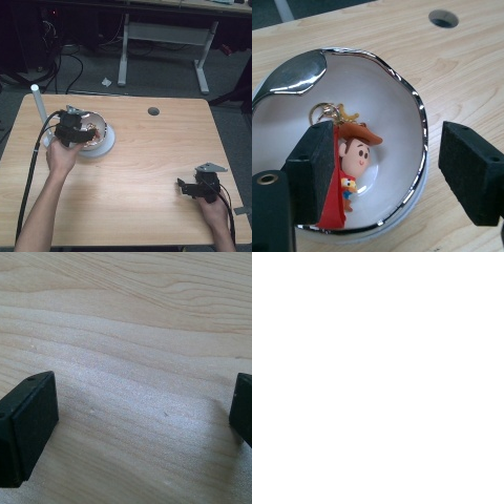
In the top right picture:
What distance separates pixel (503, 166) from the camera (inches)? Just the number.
2.9
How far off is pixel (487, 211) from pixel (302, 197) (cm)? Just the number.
6.2
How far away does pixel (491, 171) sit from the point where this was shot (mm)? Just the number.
74
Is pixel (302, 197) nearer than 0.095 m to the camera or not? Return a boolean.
True
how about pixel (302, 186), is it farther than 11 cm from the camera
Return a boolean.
False
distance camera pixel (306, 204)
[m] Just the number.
0.074
